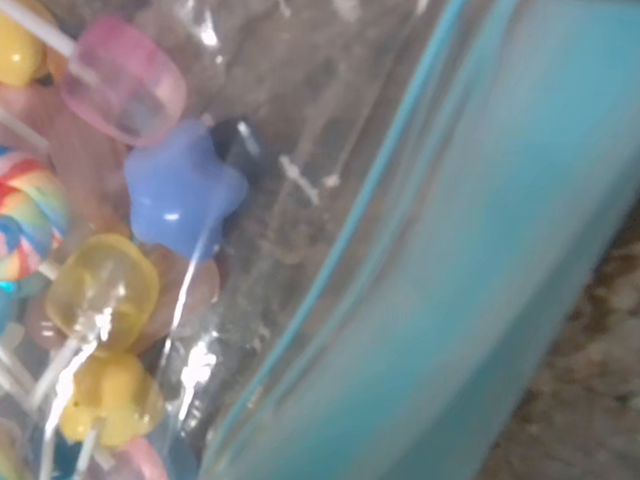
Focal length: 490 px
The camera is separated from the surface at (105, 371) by nine centimetres.
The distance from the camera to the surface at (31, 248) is eight centimetres.
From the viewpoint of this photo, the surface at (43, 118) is eight centimetres away.
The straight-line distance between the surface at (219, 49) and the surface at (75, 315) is five centimetres.
